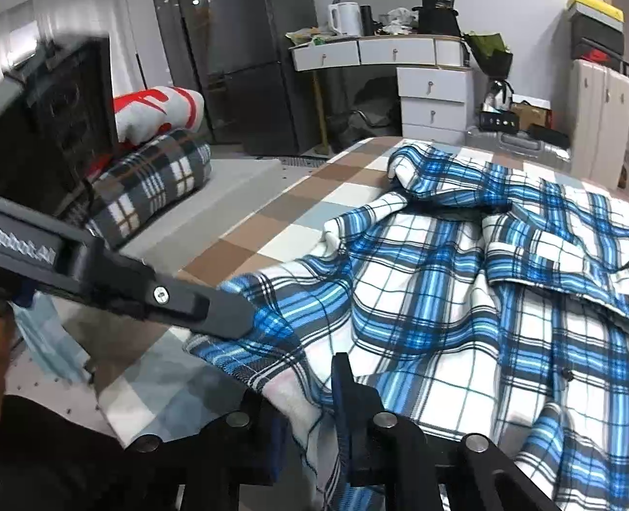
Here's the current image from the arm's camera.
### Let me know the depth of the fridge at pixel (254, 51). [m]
1.638 m.

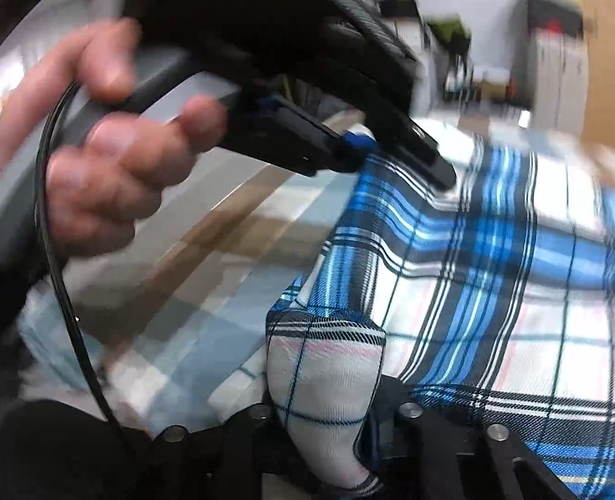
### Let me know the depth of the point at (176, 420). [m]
0.120 m.

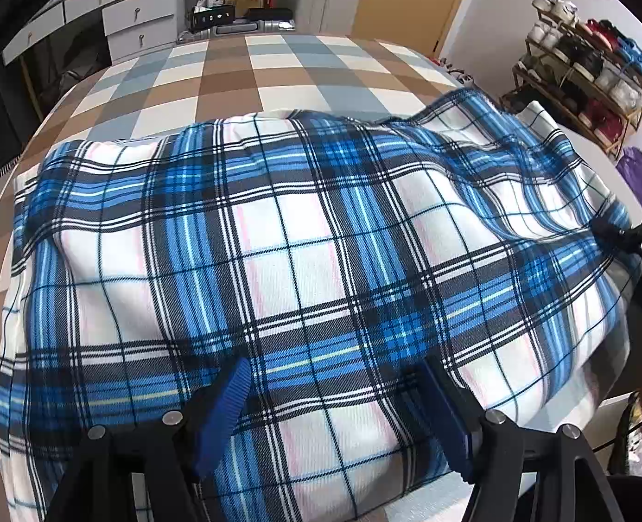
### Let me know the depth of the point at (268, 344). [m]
0.104 m.

